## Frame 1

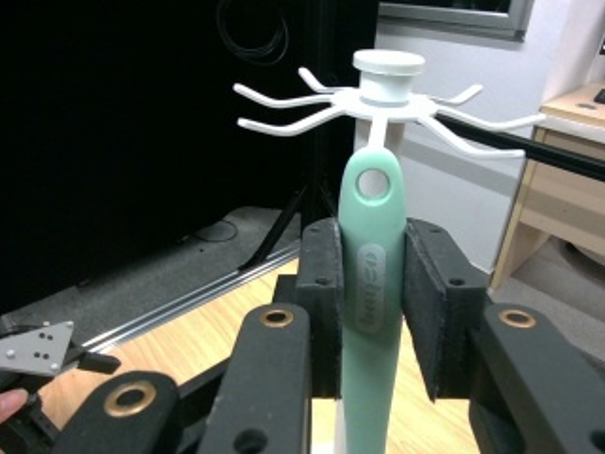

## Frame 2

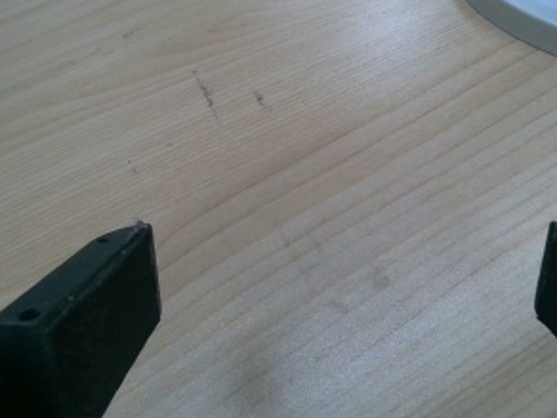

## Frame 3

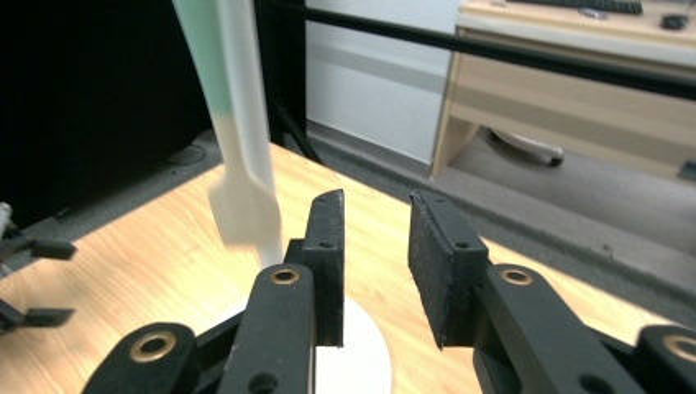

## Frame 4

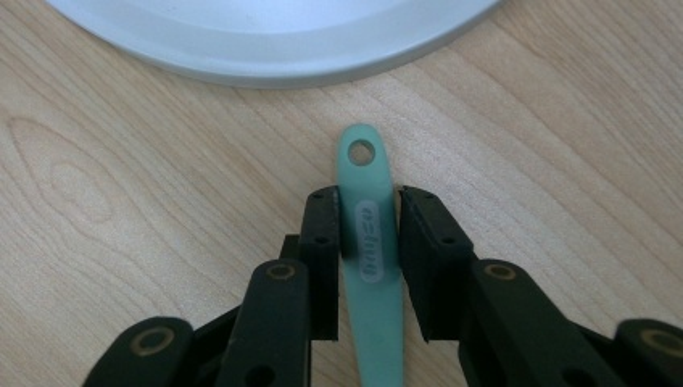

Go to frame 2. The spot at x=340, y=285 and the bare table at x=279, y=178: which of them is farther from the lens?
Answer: The bare table at x=279, y=178.
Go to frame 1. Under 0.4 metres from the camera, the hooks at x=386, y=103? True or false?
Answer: True.
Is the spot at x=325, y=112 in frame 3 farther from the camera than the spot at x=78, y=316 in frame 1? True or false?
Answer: True.
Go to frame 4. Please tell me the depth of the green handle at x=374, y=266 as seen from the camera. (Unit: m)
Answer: 0.09 metres.
